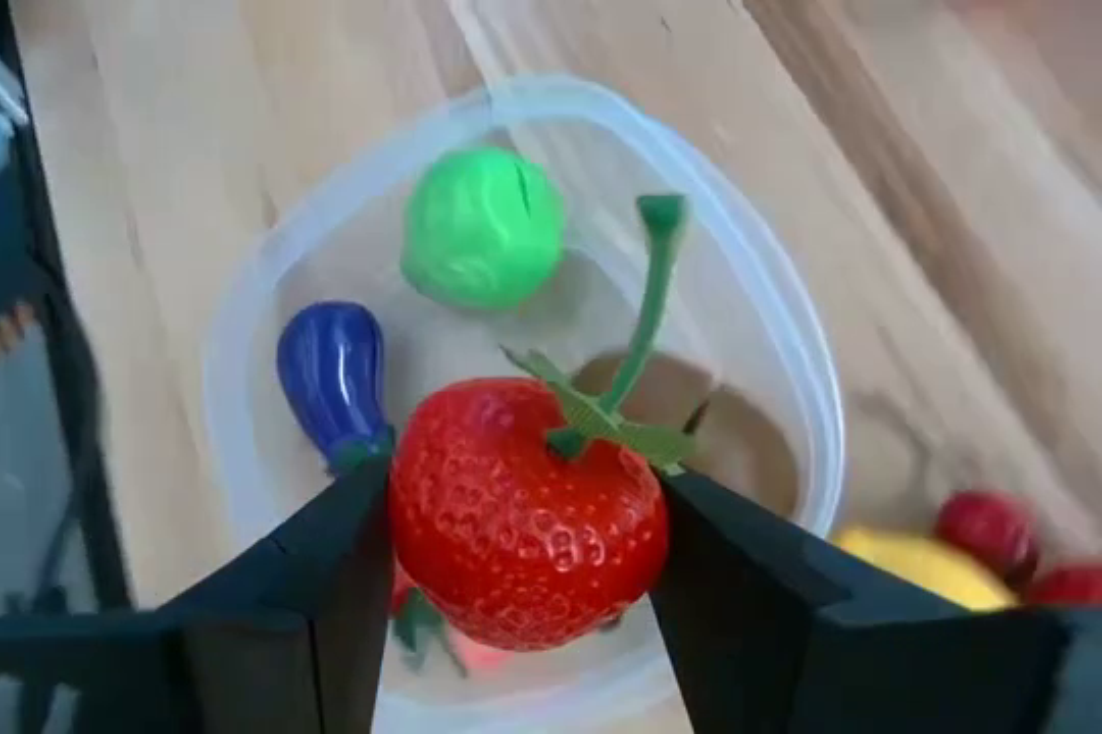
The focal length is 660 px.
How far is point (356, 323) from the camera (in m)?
0.222
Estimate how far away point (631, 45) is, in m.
0.230
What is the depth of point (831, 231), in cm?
19.7
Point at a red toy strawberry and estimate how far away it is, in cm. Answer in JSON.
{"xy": [523, 500], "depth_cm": 8.0}
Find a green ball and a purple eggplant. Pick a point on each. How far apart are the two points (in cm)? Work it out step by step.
Green ball: at (486, 225), depth ≈ 19.1 cm
Purple eggplant: at (331, 368), depth ≈ 21.4 cm
Offset across the image ≈ 6.4 cm
Depth offset = 21.4 − 19.1 = 2.3 cm
Straight-line distance = √(offset across the image² + depth offset²) = √(6.4² + 2.3²) = 6.8 cm
